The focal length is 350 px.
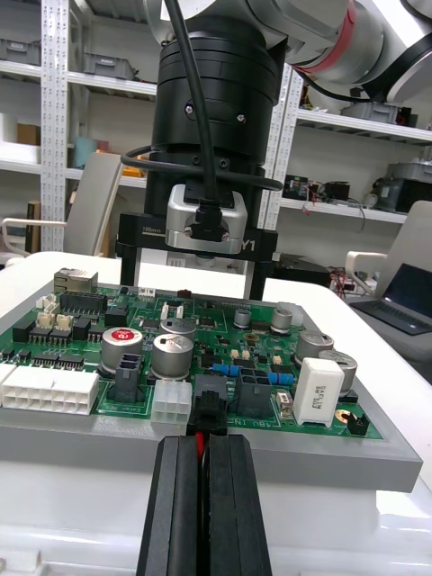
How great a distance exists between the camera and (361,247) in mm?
2772

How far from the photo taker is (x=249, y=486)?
3.43 inches

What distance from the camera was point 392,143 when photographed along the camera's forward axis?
2657 mm

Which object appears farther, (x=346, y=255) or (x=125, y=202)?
(x=346, y=255)

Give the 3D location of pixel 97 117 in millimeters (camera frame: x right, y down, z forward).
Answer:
(-824, -1212, 2506)

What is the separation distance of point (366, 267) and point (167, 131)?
170.0 centimetres

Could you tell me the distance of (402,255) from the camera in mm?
1632

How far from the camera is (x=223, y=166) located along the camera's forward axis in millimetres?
229

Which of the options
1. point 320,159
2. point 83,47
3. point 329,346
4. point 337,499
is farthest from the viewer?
point 320,159

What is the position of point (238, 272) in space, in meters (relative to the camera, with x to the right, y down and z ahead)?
(0.207, -0.116, 2.839)

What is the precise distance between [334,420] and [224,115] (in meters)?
0.193

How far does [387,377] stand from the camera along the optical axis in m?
0.486

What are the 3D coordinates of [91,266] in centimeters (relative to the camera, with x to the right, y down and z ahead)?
(-26.5, -4.3, 77.0)

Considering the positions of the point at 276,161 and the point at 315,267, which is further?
the point at 315,267

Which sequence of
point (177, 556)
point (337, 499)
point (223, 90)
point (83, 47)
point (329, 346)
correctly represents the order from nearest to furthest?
point (177, 556)
point (337, 499)
point (329, 346)
point (223, 90)
point (83, 47)

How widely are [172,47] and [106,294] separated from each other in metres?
0.171

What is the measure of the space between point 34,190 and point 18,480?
2.811m

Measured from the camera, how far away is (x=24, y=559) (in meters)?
0.132

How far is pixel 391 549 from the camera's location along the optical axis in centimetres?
14.1

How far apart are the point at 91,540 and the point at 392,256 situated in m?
1.806

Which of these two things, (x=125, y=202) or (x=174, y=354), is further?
(x=125, y=202)

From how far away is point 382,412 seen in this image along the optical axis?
147 mm

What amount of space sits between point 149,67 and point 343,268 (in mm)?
2060
